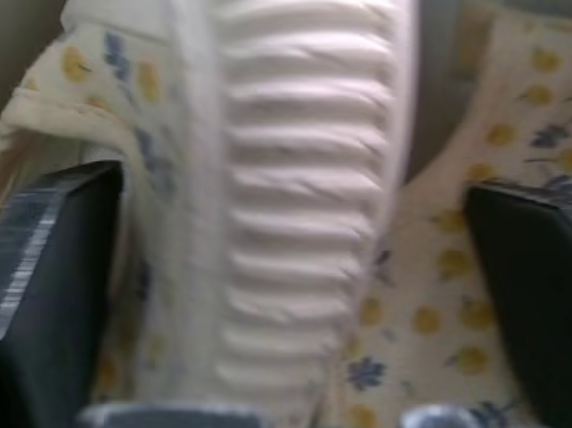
Point (360, 422) or point (243, 253): which one is farther away from the camera? Answer: Point (360, 422).
If I'm looking through this camera, how far away is point (227, 120)? Answer: 0.067 m.
Along the viewing direction, how far away is point (259, 160)? Answer: 0.067 m.
